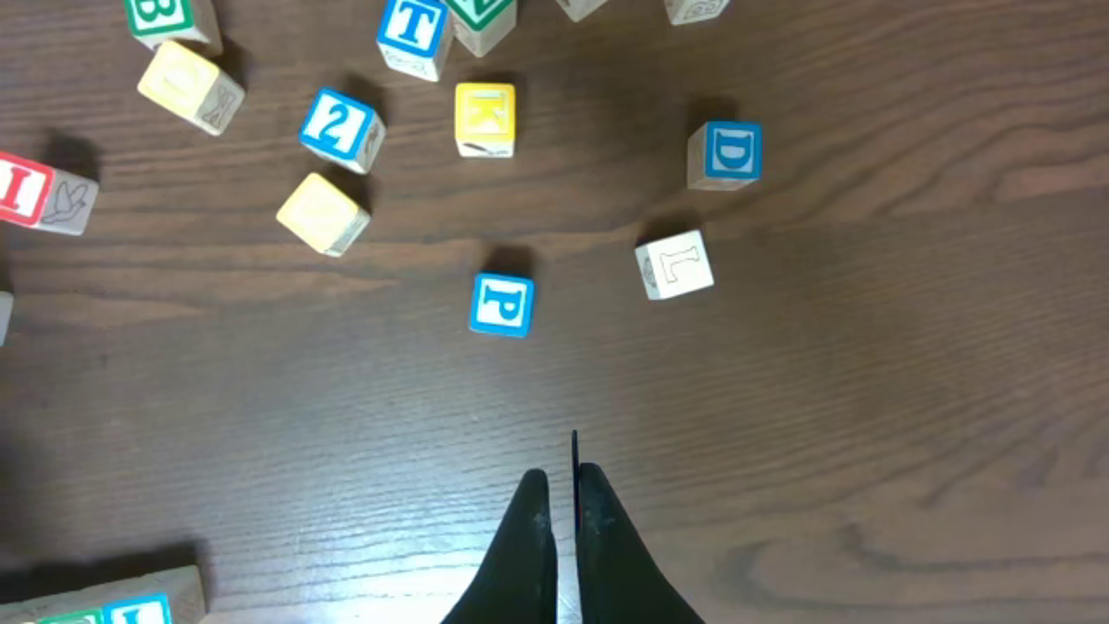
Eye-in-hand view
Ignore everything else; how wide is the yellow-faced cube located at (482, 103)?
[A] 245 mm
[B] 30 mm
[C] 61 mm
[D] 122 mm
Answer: B
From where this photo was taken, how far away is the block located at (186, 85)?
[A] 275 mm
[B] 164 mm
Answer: A
